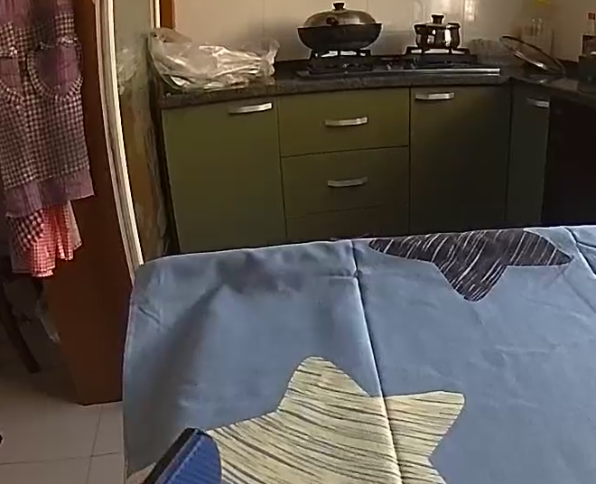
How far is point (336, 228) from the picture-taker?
206.6 centimetres

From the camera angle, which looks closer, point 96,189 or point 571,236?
point 571,236

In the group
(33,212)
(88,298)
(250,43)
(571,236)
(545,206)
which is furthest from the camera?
(250,43)

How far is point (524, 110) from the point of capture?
1837mm

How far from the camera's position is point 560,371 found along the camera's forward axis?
411 millimetres

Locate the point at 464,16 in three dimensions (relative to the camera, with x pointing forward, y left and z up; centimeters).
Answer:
(232.2, -70.9, 104.7)

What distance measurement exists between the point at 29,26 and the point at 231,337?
1.05 metres

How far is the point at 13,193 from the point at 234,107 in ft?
2.85

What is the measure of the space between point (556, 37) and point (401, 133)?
3.398 ft

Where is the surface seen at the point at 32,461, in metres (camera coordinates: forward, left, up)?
(1.390, 0.804, -0.591)

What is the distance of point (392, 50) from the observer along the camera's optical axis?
2.33m

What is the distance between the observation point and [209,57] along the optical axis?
1835 mm

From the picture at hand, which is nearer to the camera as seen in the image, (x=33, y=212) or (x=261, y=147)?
(x=33, y=212)

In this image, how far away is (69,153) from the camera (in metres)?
1.26

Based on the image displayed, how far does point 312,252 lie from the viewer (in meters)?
0.63

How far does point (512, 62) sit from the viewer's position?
2115 millimetres

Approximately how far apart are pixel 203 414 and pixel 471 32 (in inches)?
93.56

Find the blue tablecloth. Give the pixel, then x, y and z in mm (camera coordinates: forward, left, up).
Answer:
[525,395], at (390, -172, -119)
